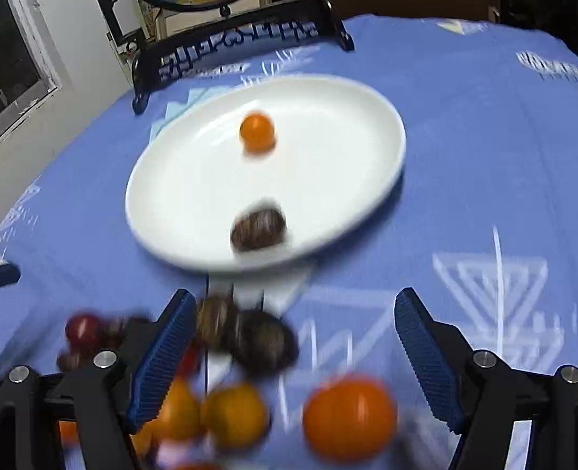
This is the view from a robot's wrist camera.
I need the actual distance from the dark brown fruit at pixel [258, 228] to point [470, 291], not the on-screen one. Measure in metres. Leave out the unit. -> 0.15
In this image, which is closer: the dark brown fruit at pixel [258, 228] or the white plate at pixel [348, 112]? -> dark brown fruit
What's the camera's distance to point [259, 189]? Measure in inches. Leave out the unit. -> 11
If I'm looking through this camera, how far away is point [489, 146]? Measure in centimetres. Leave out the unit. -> 26
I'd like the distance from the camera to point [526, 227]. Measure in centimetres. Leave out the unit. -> 20
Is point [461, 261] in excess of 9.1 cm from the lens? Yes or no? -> yes
